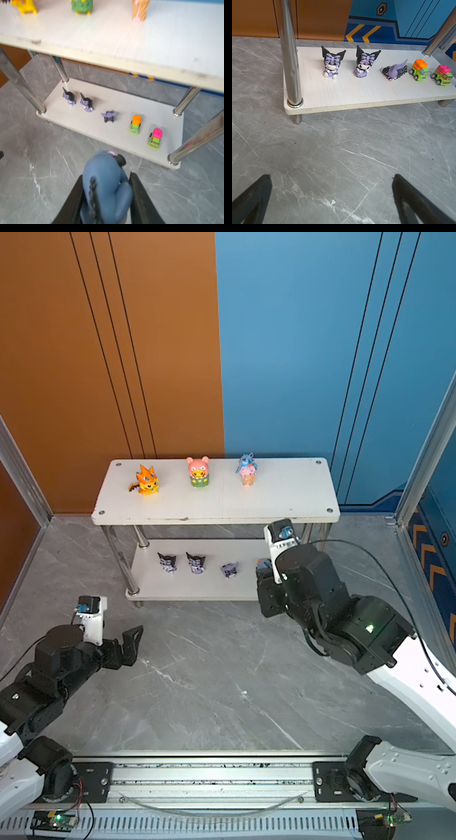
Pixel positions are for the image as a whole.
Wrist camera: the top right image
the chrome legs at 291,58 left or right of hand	Left.
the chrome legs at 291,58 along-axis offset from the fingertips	11.0cm.
